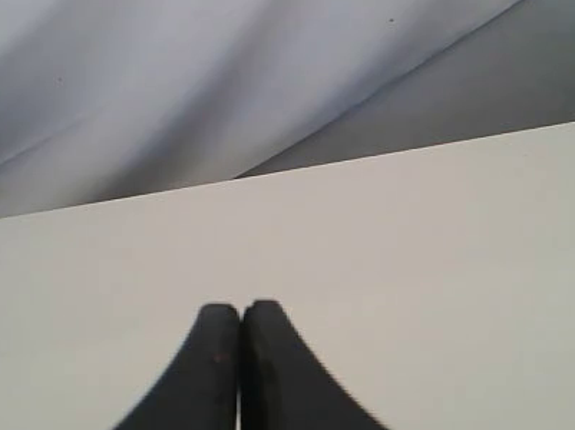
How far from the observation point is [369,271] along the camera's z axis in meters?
0.52

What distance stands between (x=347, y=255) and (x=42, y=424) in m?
0.25

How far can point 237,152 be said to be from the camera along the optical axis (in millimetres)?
994

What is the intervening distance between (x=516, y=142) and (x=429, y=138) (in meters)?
0.34

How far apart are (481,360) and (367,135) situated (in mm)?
620

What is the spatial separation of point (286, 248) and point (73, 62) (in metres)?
0.49

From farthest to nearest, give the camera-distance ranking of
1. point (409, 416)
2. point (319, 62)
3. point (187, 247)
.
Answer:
point (319, 62), point (187, 247), point (409, 416)

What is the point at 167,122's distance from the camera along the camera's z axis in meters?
0.96

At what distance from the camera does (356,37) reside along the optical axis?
3.069 ft

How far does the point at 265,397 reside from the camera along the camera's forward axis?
0.09 metres

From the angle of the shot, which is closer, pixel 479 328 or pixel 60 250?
pixel 479 328

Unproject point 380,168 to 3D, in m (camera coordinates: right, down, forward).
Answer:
(0.088, -0.045, 0.680)

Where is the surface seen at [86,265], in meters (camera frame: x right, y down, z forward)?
(-0.176, 0.045, 0.608)

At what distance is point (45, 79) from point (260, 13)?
0.977 feet

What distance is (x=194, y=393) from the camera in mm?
85

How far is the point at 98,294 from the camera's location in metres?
0.56

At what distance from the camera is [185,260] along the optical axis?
586 millimetres

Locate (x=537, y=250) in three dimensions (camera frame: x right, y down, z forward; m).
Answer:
(0.174, 0.024, 0.514)

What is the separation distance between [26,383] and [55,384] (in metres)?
0.02

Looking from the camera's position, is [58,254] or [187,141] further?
[187,141]

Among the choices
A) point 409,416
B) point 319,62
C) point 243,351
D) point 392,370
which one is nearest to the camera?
point 243,351

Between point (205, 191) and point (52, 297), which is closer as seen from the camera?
point (52, 297)

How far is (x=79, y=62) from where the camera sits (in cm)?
91.0
